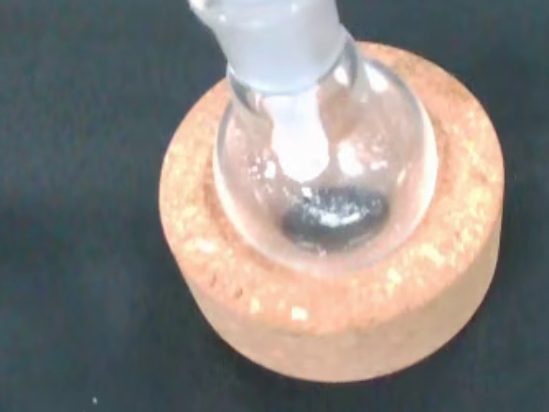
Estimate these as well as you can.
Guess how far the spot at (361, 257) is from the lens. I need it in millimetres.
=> approx. 220 millimetres
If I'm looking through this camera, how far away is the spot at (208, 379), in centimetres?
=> approx. 24.4 centimetres
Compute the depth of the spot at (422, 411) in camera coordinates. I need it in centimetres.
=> approx. 23.0 centimetres
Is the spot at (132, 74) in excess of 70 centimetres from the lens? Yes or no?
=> no
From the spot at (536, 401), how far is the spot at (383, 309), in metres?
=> approx. 0.046 metres
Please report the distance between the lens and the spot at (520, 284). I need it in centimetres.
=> approx. 24.4 centimetres
